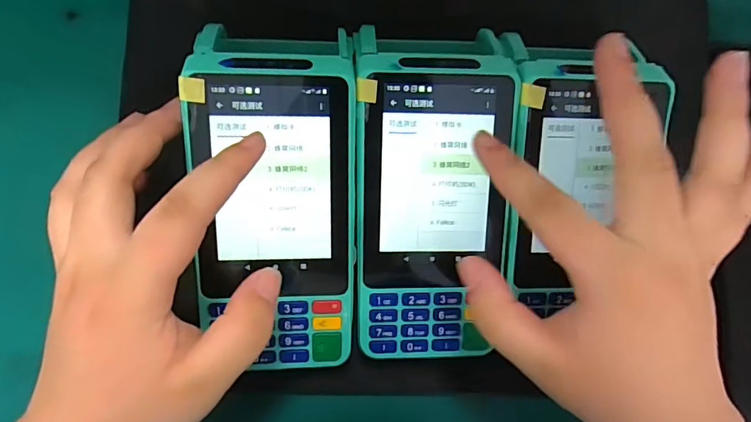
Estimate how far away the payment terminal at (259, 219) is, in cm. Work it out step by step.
Opposite edges: (267, 39), (267, 370)
Physical size ≈ 15.9 cm
Size in the image = 370 - 39 = 331 px
Focal length ≈ 450 px
Distance = focal length × physical size / size in the image = 450 × 15.9 / 331 = 21.6 cm
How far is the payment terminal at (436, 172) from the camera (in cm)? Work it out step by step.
Opposite edges: (434, 41), (434, 358)
Physical size ≈ 16.0 cm
Size in the image = 358 - 41 = 317 px
Distance = focal length × physical size / size in the image = 450 × 16.0 / 317 = 22.7 cm
